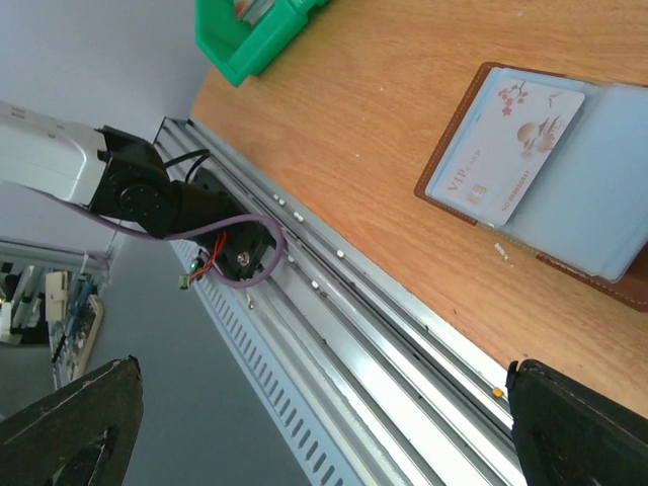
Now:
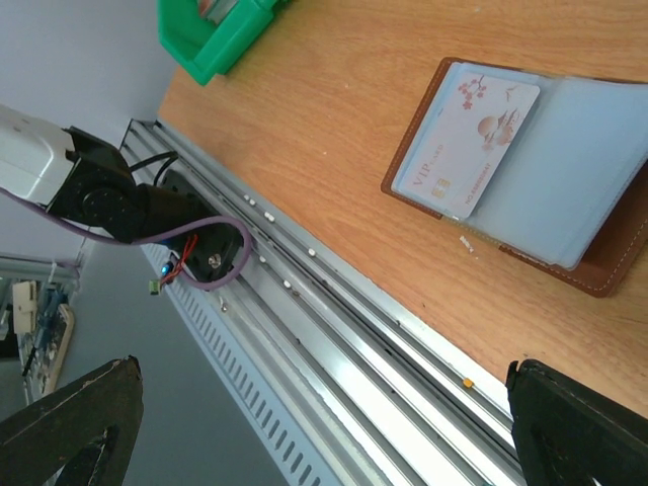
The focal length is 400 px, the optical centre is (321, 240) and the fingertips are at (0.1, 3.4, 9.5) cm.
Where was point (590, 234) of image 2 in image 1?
[636, 247]
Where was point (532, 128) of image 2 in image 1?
[575, 135]
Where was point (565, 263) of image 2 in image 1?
[608, 275]
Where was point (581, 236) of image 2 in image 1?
[626, 248]
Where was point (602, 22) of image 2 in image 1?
out of view
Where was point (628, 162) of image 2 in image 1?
out of view
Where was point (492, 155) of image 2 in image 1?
[531, 162]
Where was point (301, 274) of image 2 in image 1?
[329, 275]
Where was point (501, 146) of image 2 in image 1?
[542, 153]
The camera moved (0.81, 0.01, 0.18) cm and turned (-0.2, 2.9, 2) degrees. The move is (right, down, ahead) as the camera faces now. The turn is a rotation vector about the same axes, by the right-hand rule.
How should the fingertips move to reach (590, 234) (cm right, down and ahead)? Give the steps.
In image 1: (636, 247)
Lens distortion: small, but the parallax is too slight for a reliable depth
Depth: about 18.0 cm
Right of the camera: about 12.3 cm
Down from the camera: about -0.3 cm
Offset = (right, down, depth) - fingertips = (12.3, -0.3, 18.0) - (0.1, 3.4, 9.5) = (12.2, -3.7, 8.5) cm
Between the fingers? no
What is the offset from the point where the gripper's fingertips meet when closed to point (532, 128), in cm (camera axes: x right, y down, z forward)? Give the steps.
In image 1: (575, 135)
Lens distortion: small, but the parallax is too slight for a reliable depth
Depth: about 22.2 cm
Right of the camera: about 11.9 cm
Down from the camera: about -6.3 cm
Offset = (right, down, depth) - fingertips = (11.9, -6.3, 22.2) - (0.1, 3.4, 9.5) = (11.8, -9.7, 12.7) cm
Between the fingers? no
